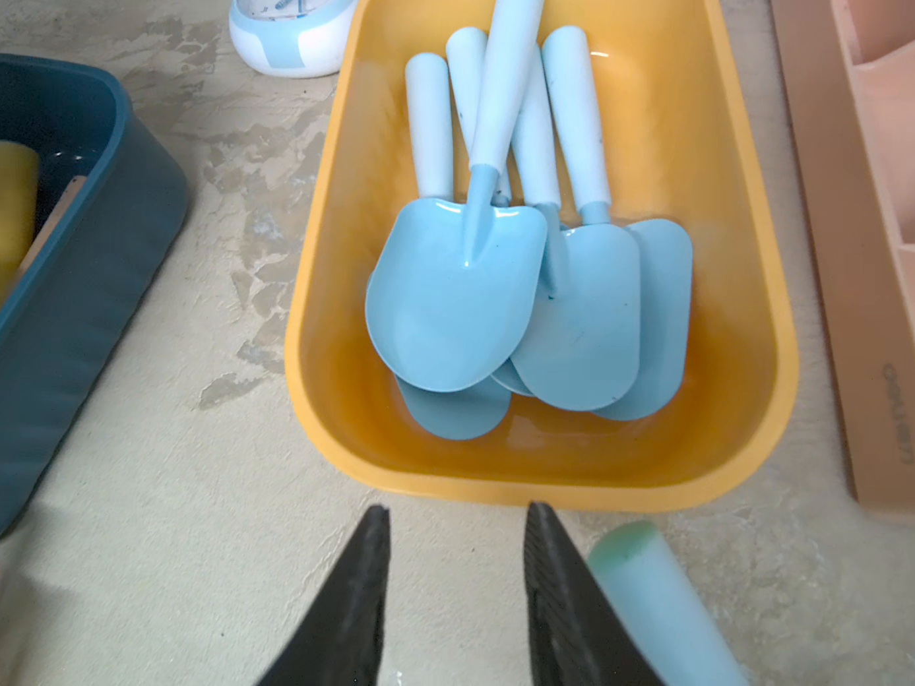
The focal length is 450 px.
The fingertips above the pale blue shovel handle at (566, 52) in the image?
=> no
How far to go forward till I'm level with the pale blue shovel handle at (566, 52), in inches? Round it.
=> approximately 8 inches
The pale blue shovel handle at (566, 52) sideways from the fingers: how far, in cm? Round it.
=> 6 centimetres to the right
